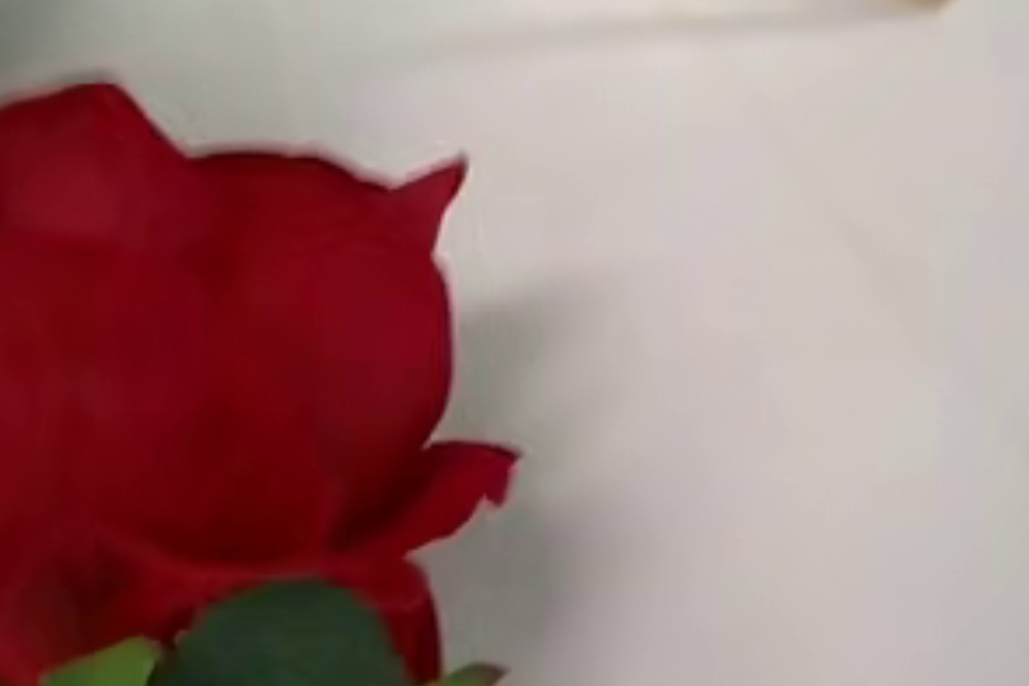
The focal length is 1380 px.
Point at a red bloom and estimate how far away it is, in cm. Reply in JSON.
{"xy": [68, 372], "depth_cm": 13.6}
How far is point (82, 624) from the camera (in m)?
0.135
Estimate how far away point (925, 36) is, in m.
0.239
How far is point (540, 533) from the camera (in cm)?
20.3
